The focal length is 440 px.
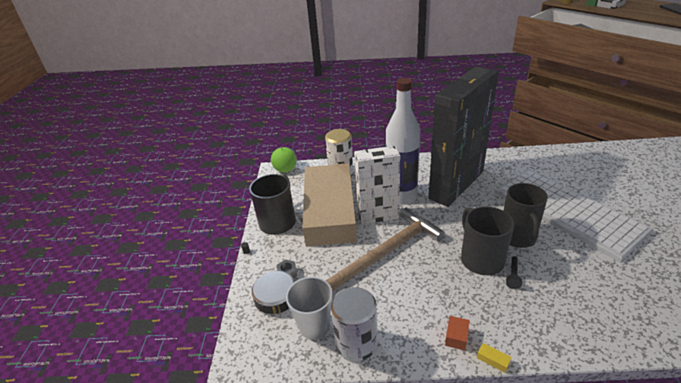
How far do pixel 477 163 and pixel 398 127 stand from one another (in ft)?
0.877

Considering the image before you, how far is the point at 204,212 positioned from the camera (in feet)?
7.173

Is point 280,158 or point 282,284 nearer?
point 282,284

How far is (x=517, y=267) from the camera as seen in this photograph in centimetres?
87.8

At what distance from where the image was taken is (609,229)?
0.922 m

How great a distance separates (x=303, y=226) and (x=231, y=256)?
1.087 m

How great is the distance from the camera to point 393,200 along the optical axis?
983mm

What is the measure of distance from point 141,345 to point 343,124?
68.05 inches

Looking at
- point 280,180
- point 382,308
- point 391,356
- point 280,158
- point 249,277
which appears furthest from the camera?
point 280,158

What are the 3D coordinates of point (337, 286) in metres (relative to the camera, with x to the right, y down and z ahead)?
(-0.005, 0.187, 0.859)

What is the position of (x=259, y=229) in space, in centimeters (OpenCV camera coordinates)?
(-19.0, 8.8, 102.6)

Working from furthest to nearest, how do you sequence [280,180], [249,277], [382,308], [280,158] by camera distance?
[280,158] > [280,180] > [249,277] > [382,308]

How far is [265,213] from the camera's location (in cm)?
96.9

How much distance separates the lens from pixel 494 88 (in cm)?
99.1

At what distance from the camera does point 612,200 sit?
1017mm

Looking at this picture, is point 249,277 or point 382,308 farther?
point 249,277

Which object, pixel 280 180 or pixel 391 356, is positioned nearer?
pixel 391 356

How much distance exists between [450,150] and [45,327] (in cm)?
168.0

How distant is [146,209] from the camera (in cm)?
223.9

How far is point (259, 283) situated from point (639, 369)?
659mm

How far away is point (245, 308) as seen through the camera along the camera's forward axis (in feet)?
2.773

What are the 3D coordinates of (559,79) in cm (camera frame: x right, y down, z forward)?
(99.8, -51.2, 200.0)

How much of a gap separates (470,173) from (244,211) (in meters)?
1.362
